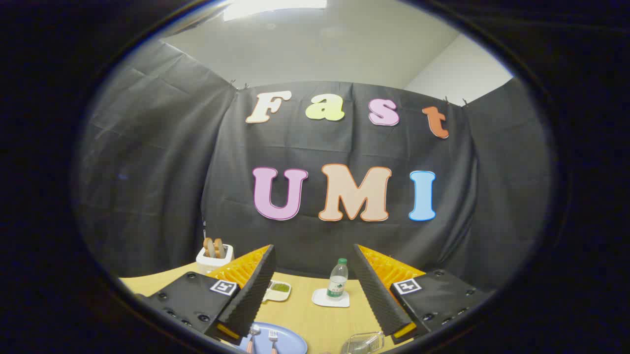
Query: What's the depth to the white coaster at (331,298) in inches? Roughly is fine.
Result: 17 inches
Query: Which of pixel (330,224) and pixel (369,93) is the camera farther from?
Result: pixel (369,93)
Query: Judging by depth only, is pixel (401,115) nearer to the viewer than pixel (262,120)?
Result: yes
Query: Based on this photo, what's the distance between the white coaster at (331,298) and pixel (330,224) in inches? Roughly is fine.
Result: 16 inches
